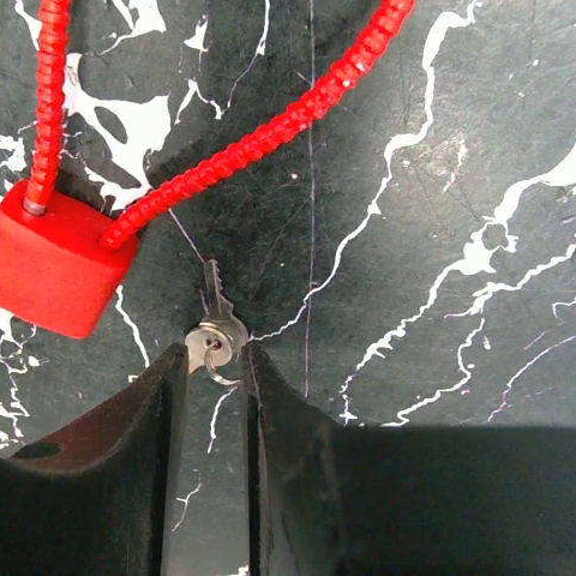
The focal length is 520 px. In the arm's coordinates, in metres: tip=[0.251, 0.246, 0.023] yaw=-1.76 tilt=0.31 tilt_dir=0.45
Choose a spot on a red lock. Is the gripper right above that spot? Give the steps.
Red lock: at (48, 275)
Spot straight below the gripper: (215, 342)
Offset right in the image ≈ -0.037 m
Offset up in the image ≈ 0.031 m
Image right, in the arm's axes = (cos(yaw), sin(yaw)) = (cos(-1.76), sin(-1.76)) = (-0.188, -0.982)
Image up, in the arm's axes = (-sin(yaw), cos(yaw)) = (0.982, -0.188)
Move = offset right * image right + offset up * image up = -0.037 * (-0.188, -0.982) + 0.031 * (0.982, -0.188) = (0.037, 0.031) m
Target = tip + move = (0.251, 0.246) + (0.037, 0.031) = (0.288, 0.277) m
Distance to move = sqrt(0.037^2 + 0.031^2) = 0.048 m
Lined up (within 0.02 m)? 0.048 >= 0.02, so no
